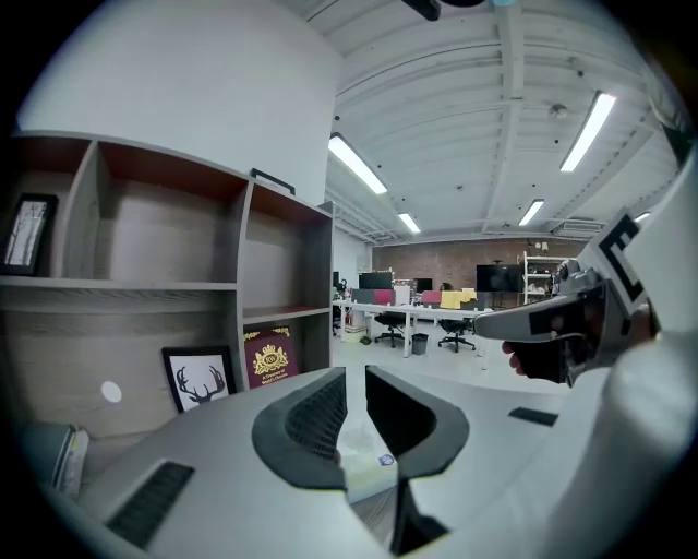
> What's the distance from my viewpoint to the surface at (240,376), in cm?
It's roughly 26.5 centimetres from the lens.
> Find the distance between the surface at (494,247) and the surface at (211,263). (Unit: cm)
It comes to 566.8 centimetres.
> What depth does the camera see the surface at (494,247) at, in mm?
About 3774 millimetres from the camera.
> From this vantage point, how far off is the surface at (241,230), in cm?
Looks like 26.3 centimetres.
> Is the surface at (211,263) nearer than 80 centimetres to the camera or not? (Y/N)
Y
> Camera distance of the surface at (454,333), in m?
The camera is 3.189 metres from the surface at (454,333).
